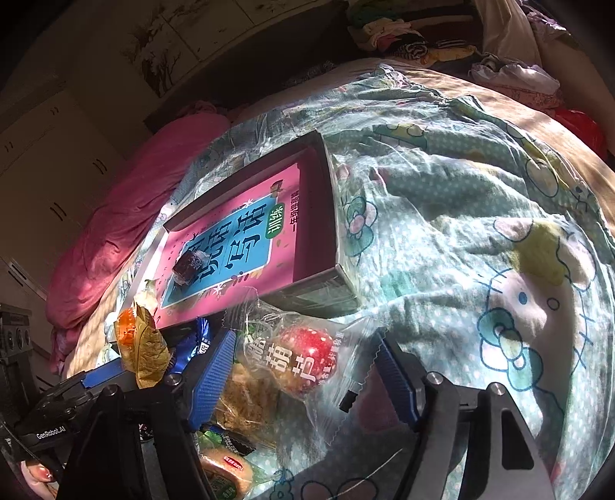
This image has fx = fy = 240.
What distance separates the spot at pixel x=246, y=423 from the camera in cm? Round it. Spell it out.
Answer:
eleven centimetres
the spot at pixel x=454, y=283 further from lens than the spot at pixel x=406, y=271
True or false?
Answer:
false
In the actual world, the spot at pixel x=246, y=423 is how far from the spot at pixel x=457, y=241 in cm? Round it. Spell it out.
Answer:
seventeen centimetres
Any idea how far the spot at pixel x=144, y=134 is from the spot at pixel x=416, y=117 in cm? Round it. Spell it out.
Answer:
two hundred eighty centimetres
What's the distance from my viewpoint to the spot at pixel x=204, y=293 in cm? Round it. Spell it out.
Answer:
twenty-one centimetres
